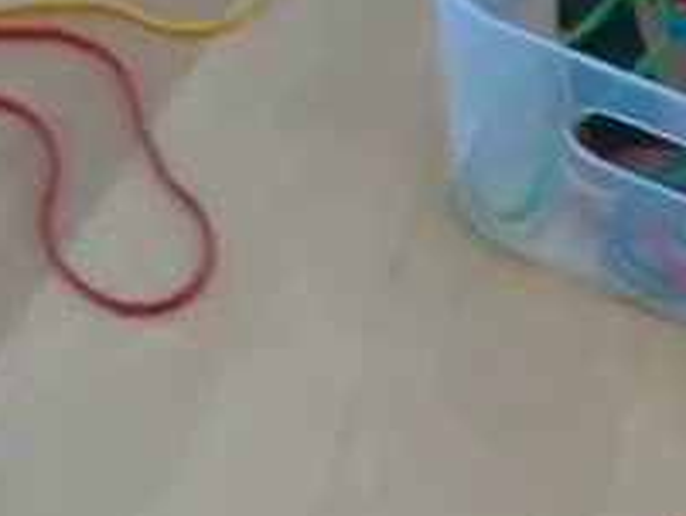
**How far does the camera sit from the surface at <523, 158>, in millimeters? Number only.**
252

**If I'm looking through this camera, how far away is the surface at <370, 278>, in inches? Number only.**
11.1

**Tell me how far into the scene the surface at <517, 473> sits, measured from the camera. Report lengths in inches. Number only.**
9.9

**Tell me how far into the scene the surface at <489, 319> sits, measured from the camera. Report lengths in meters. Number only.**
0.275

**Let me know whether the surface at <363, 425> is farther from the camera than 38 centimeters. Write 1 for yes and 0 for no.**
0

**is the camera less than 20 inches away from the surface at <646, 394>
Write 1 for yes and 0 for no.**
1

